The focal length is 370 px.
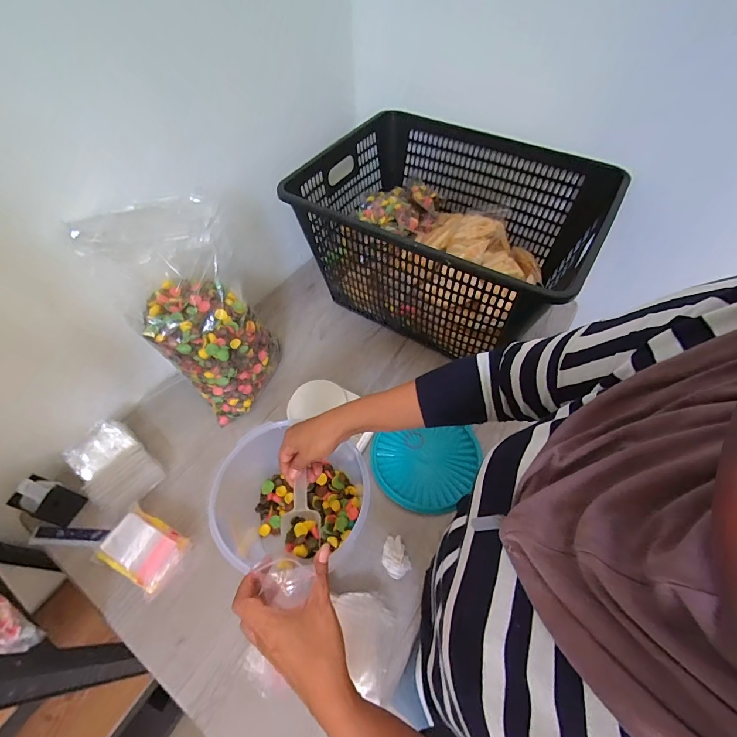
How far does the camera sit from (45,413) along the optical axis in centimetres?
67.9

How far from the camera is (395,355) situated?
824mm

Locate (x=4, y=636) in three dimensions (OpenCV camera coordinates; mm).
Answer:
(-455, 335, 457)

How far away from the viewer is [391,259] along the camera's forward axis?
2.155 feet

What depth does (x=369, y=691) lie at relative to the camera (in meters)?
0.497

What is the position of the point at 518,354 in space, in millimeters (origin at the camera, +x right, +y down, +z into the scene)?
(173, -16, 422)

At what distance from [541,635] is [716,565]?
10.1 cm

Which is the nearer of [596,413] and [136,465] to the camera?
[596,413]

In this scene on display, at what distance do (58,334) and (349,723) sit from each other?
29.92 inches

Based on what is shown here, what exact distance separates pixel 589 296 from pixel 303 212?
646mm

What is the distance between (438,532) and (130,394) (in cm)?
67.1

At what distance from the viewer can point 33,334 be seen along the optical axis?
25.84 inches

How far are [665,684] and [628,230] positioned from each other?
78.1cm

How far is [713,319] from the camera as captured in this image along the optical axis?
224 millimetres

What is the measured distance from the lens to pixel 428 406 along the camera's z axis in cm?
48.4

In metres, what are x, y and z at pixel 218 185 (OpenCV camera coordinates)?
(-0.470, -0.572, 1.142)

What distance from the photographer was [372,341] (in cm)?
85.9

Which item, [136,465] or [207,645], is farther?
[136,465]

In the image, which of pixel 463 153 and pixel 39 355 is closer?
pixel 39 355

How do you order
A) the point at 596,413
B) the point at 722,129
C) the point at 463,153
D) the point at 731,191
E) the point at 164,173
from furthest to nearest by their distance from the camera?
1. the point at 164,173
2. the point at 463,153
3. the point at 731,191
4. the point at 722,129
5. the point at 596,413

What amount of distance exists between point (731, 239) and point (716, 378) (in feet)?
2.365

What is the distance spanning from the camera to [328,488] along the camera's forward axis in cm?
62.1

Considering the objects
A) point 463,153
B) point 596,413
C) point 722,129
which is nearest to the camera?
point 596,413
